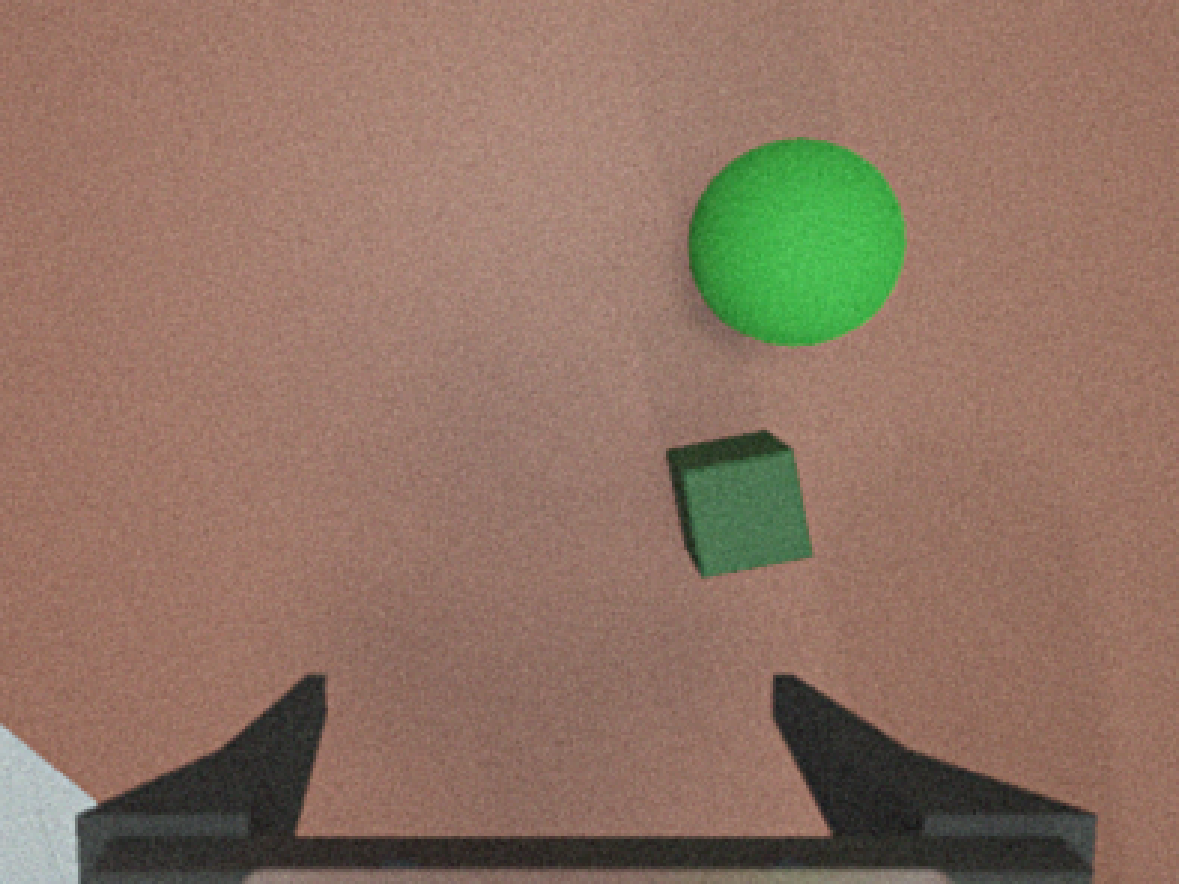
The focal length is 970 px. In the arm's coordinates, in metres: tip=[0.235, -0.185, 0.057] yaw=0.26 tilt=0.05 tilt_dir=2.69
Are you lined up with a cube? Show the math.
Cube: at (738, 503)
Going straight down, the gripper lands at: (535, 516)
Offset right in the image ~ 0.043 m
Offset up in the image ~ 0.010 m
Image right, in the arm's axes = (cos(yaw), sin(yaw)) = (cos(0.26), sin(0.26)) = (0.966, 0.257)
Image up, in the arm's axes = (-sin(yaw), cos(yaw)) = (-0.257, 0.966)
Move = offset right * image right + offset up * image up = 0.043 * (0.966, 0.257) + 0.010 * (-0.257, 0.966) = (0.039, 0.021) m
Goal = tip + move = (0.235, -0.185) + (0.039, 0.021) = (0.274, -0.164) m
Distance to move = sqrt(0.039**2 + 0.021**2) = 0.044 m
Lined up (within 0.02 m)? 0.044 >= 0.02, so no
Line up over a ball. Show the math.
Ball: at (798, 243)
Going straight down, the gripper lands at: (535, 516)
Offset right in the image ~ 0.048 m
Offset up in the image ~ 0.064 m
Image right, in the arm's axes = (cos(yaw), sin(yaw)) = (cos(0.26), sin(0.26)) = (0.966, 0.257)
Image up, in the arm's axes = (-sin(yaw), cos(yaw)) = (-0.257, 0.966)
Move = offset right * image right + offset up * image up = 0.048 * (0.966, 0.257) + 0.064 * (-0.257, 0.966) = (0.030, 0.074) m
Goal = tip + move = (0.235, -0.185) + (0.030, 0.074) = (0.265, -0.111) m
Distance to move = sqrt(0.030**2 + 0.074**2) = 0.080 m
Lined up before moving (within 0.02 m)? 0.080 >= 0.02, so no
